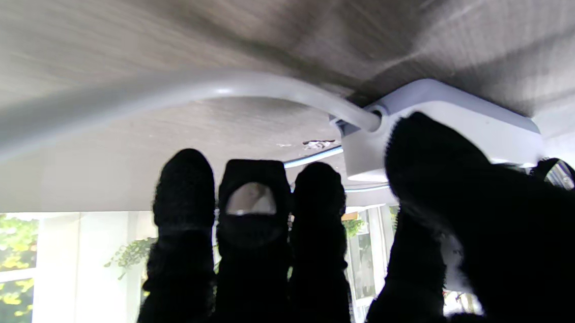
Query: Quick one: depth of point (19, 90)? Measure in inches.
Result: ~3.3 in
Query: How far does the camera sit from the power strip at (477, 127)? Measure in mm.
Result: ~114 mm
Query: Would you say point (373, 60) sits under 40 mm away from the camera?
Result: No
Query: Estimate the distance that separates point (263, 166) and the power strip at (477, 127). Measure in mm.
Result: ~89 mm
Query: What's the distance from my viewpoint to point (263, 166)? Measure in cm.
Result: ~10.6 cm
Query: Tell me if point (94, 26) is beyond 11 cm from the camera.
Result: No
